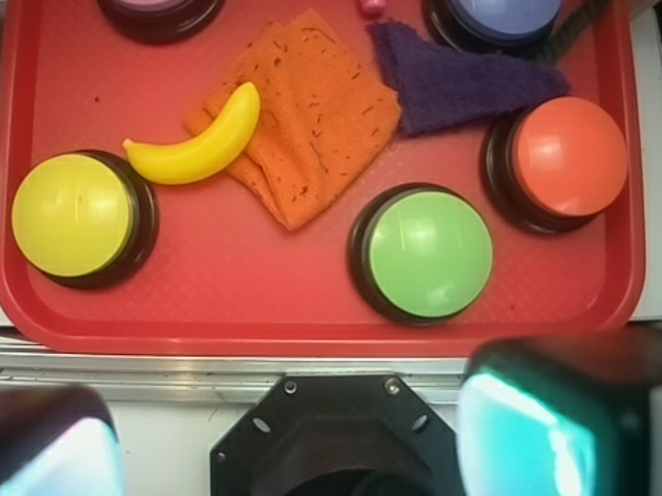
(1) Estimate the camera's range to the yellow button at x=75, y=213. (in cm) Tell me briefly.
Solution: Looking through the camera, the yellow button at x=75, y=213 is about 23.6 centimeters away.
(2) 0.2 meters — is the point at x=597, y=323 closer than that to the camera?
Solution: nope
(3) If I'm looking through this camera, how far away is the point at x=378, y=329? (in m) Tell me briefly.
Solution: The estimated depth of the point at x=378, y=329 from the camera is 0.280 meters.
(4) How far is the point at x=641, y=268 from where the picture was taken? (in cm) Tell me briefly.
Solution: The z-distance from the camera to the point at x=641, y=268 is 29.2 centimeters.
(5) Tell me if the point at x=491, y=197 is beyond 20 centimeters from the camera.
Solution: yep
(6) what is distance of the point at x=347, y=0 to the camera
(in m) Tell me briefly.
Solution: The point at x=347, y=0 lies at roughly 0.295 meters from the camera.
